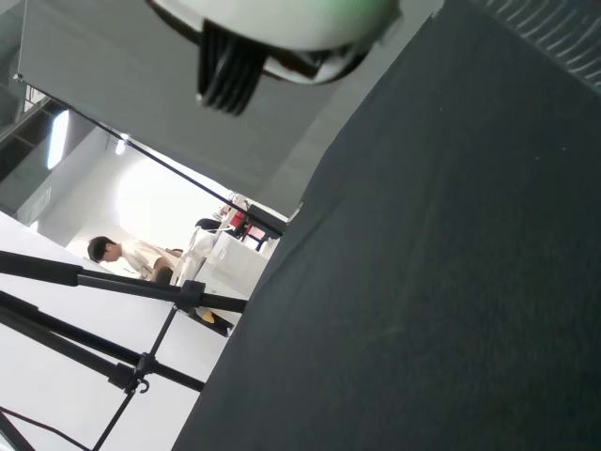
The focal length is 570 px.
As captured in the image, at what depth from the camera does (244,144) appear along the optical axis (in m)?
2.04

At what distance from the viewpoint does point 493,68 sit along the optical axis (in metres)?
0.36

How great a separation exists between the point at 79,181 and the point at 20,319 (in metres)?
6.87

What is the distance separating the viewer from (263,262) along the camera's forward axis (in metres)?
2.81

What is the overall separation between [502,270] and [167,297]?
67.5cm

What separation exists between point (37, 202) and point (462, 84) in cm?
737.1

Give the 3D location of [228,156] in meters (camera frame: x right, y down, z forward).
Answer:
(-0.273, -0.257, 2.101)

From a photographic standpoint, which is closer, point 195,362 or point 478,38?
point 478,38

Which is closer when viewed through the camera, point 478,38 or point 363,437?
point 363,437

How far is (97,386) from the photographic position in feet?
6.89

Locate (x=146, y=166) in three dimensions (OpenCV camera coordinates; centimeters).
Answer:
(-209.7, -79.8, 768.4)

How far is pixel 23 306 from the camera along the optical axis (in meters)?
0.95

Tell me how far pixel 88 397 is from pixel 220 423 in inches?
70.03

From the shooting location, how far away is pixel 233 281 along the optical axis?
270.9cm

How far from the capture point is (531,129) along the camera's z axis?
252 mm

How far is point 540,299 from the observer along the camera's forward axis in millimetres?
175

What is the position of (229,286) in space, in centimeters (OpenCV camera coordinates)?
(-34.6, 28.1, 269.4)

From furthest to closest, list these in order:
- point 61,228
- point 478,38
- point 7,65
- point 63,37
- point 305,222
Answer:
point 61,228 → point 7,65 → point 63,37 → point 305,222 → point 478,38

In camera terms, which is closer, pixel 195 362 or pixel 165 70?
pixel 165 70

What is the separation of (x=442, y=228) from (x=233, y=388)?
318mm

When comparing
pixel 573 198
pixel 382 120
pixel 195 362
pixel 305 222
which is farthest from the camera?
pixel 195 362

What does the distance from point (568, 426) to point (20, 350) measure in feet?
7.56

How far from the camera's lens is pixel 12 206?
668.0 cm
